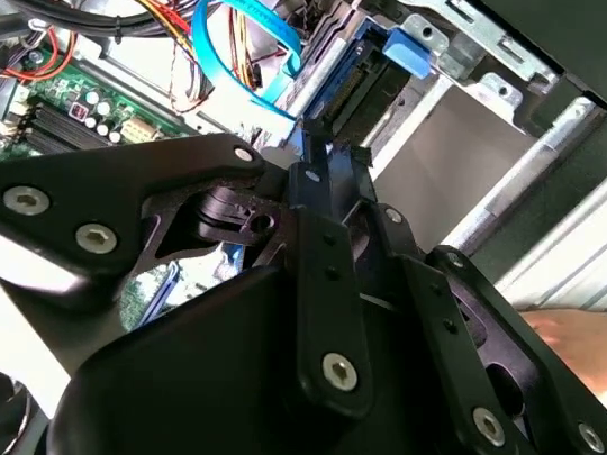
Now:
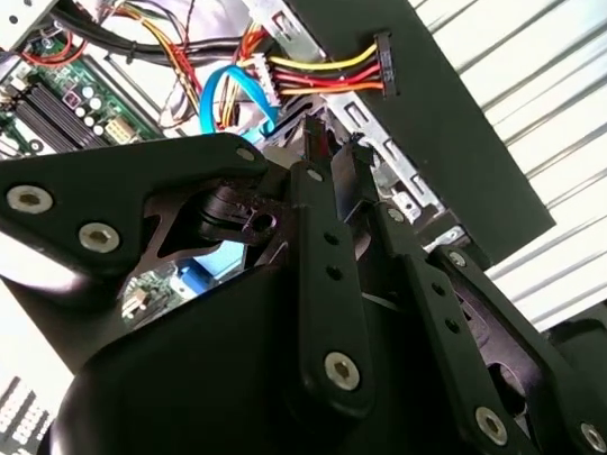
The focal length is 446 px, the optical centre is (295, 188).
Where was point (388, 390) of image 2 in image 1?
on the gripper
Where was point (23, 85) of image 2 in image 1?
[23, 109]
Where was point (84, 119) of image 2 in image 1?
[97, 129]
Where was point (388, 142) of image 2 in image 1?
out of view
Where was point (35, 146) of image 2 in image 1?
hidden
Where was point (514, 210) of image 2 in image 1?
out of view
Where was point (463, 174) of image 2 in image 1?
[576, 11]
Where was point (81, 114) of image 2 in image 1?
[92, 124]
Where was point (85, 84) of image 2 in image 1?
[88, 90]
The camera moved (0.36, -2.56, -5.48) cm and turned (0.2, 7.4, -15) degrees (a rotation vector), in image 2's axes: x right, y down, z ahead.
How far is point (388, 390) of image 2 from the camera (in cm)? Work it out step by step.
Match in image 1: it moves with the camera, so can't triangulate
Estimated depth ~ 7.4 cm
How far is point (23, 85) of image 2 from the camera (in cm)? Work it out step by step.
Match in image 1: (23, 109)
Lens distortion: small
Without the rotation = (23, 109) rotated by (-0.2, -7.4, 15) degrees = (-29, 22)
Disparity in y = 22 - 85 = -63 px
Pixels from centre = 22 - 188 = -166 px
Depth = (focal length * move down - pixels from centre * move ahead) / disparity = (446 * (-2.56) - (-166) * (-5.48)) / (-63) = (-1141.76 - 909.68) / (-63) = -2051.44 / (-63) = 32.6 cm
